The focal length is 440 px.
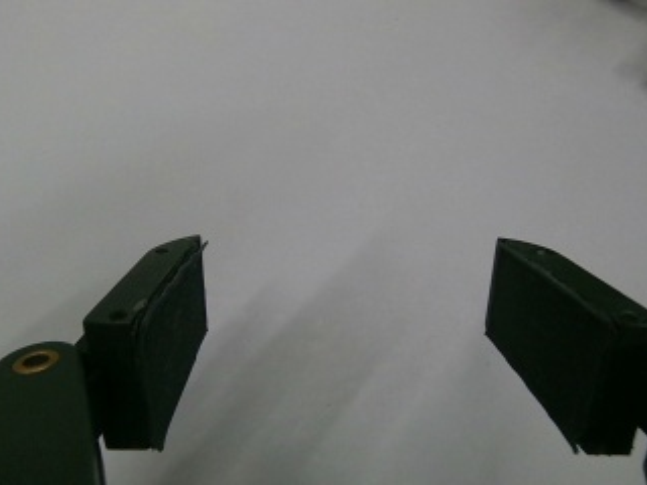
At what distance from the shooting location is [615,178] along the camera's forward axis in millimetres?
191

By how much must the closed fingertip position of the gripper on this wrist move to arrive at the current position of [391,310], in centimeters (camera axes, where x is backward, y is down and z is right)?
(-2.6, 1.4, 1.5)

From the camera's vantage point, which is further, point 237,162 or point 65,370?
point 237,162

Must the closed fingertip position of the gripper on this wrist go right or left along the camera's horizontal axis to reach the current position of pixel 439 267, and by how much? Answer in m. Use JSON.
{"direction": "right", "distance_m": 0.034}

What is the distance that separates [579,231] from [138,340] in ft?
0.545

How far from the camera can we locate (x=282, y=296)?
0.136 meters

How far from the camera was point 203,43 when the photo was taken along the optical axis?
0.190 meters

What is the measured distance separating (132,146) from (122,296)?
3.93 inches

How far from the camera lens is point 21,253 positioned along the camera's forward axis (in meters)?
0.128

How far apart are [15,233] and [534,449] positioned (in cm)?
16.7

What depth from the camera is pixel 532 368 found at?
0.286 ft

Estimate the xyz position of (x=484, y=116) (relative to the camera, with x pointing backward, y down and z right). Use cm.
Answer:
(-19.7, -5.6, 7.1)

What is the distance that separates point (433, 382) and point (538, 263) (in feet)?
0.189

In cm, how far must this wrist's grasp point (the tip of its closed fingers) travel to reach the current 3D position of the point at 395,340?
3.5

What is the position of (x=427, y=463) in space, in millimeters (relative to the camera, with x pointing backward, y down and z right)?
(-119, 60, 28)

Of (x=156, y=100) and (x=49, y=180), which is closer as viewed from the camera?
(x=49, y=180)

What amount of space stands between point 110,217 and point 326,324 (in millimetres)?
77

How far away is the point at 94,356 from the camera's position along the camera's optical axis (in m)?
0.066

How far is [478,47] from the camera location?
0.225m

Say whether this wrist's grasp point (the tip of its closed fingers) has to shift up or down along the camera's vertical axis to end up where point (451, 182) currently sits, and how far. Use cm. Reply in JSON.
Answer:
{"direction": "up", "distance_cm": 3.1}

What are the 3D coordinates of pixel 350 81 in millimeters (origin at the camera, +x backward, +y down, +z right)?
(-194, -71, 12)

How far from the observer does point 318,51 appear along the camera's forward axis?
0.658 feet

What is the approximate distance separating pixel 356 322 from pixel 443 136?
9.5 centimetres

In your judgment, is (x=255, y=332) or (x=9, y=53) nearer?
(x=255, y=332)

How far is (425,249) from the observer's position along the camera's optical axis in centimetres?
15.4

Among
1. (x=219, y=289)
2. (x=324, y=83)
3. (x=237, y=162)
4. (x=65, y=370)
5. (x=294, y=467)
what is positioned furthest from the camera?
(x=324, y=83)

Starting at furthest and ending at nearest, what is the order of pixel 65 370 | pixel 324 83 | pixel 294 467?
pixel 324 83
pixel 294 467
pixel 65 370
